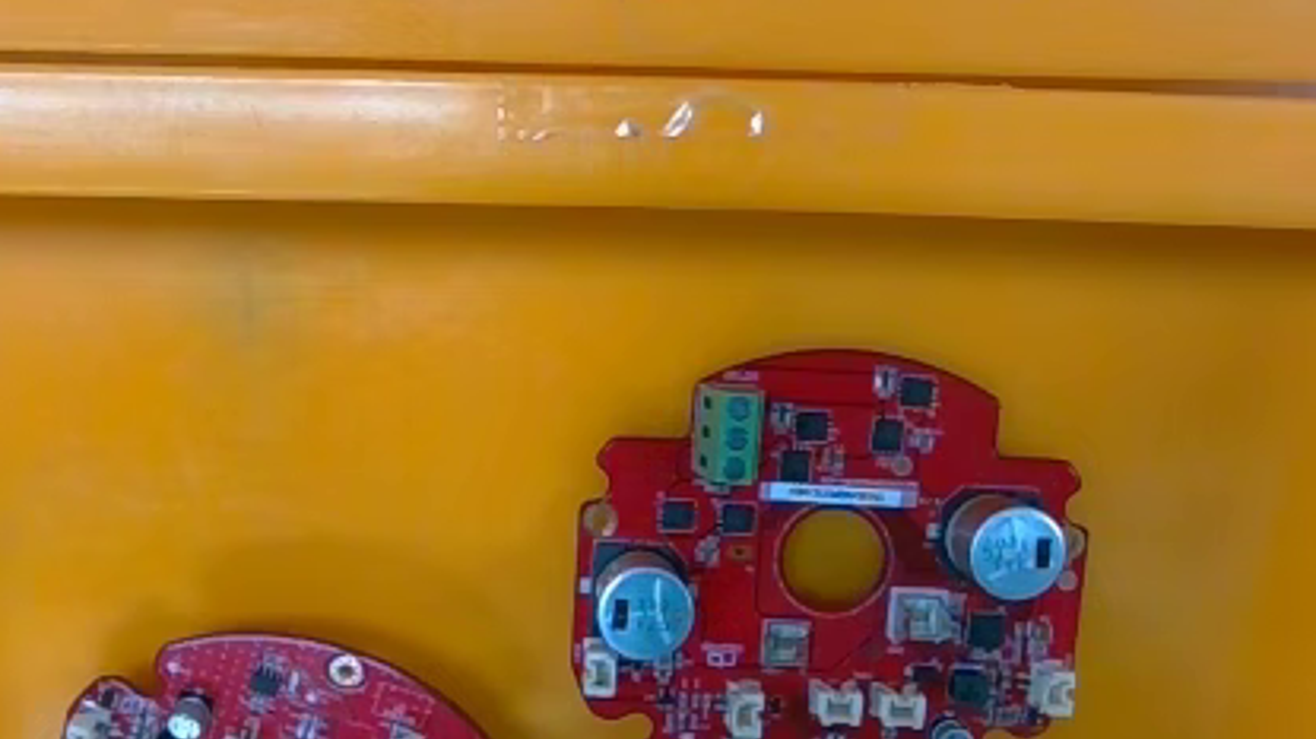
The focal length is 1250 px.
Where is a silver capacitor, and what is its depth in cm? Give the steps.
Pixel: (1006, 550)
Endpoints: (956, 507), (1055, 582)
Size in the image = sqrt((1055 - 956)^2 + (582 - 507)^2) = 124 px
Real size ≈ 2.1 cm
Distance = focal length * real size / size in the image = 1250 * 2.1 / 124 = 21.2 cm
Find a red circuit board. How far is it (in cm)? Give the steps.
Pixel: (892, 442)
Endpoints: (578, 575), (1077, 620)
Size in the image = sqrt((1077 - 578)^2 + (620 - 575)^2) = 501 px
Real size ≈ 9.1 cm
Distance = focal length * real size / size in the image = 1250 * 9.1 / 501 = 22.7 cm
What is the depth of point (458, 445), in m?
0.23
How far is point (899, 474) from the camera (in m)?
0.22
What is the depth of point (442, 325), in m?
0.22
